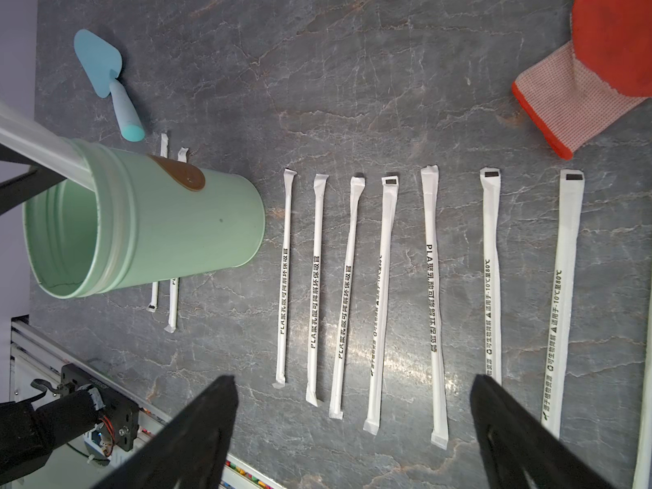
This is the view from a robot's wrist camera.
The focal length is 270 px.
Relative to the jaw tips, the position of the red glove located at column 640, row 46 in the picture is higher.
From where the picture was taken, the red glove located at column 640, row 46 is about 18 cm away.
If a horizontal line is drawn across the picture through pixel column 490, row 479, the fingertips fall above it.
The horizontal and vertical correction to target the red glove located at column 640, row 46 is 19 cm right and 11 cm up.
